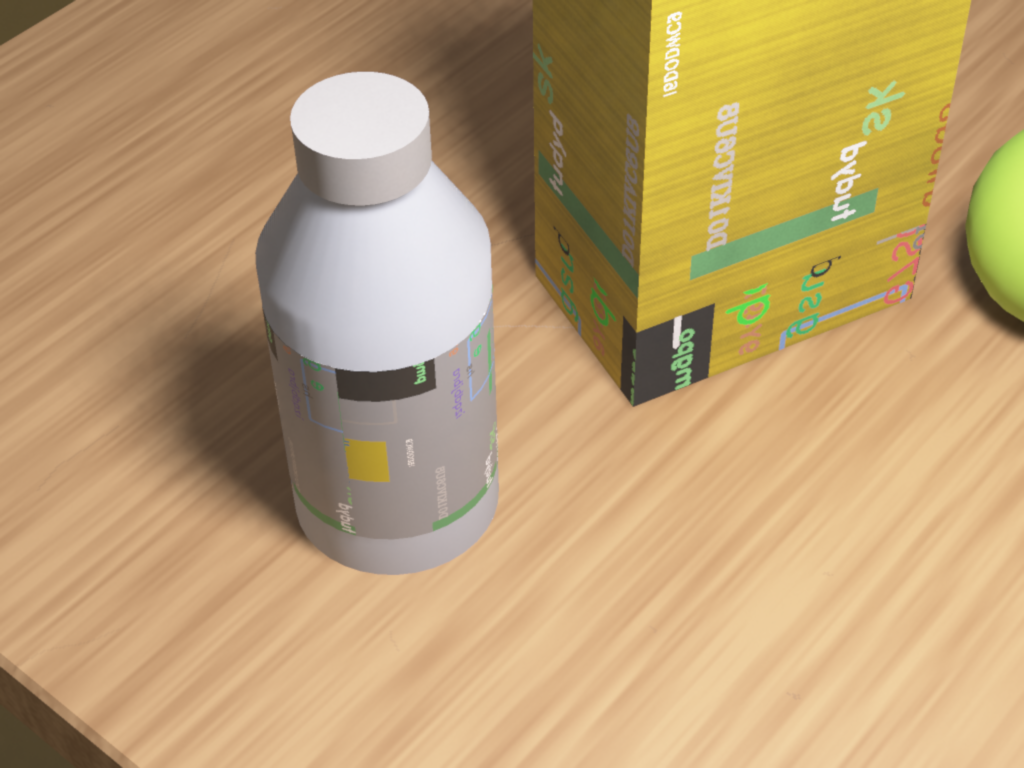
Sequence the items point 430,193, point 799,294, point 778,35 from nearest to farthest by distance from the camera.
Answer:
point 430,193, point 778,35, point 799,294

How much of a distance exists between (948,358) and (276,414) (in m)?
0.191

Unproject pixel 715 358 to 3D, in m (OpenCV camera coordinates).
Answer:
(0.057, -0.007, 0.511)

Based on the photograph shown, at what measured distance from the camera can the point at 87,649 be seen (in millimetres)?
457

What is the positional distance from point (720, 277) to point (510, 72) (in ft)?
0.519

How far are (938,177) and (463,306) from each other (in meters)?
0.221

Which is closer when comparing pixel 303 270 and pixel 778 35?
pixel 303 270

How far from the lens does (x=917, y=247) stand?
52.0 centimetres

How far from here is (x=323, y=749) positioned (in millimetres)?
436

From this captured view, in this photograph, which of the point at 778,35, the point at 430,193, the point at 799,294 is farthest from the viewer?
the point at 799,294

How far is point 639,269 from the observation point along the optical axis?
1.540ft

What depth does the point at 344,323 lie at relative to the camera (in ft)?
1.329

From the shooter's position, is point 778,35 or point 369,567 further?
point 369,567

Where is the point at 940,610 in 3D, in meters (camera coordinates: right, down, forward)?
(0.108, 0.057, 0.460)

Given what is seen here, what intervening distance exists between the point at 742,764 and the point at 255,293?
20.8 cm

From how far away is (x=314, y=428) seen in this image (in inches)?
17.18

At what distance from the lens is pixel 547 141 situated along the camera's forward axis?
0.498 m

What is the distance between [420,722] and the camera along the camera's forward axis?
44.0 centimetres

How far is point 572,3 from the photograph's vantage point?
45.0 cm

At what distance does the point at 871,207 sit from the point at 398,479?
6.08 inches

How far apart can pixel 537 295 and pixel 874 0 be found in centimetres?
14.3

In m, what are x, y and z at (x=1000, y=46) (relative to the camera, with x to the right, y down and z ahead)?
(0.166, -0.115, 0.619)
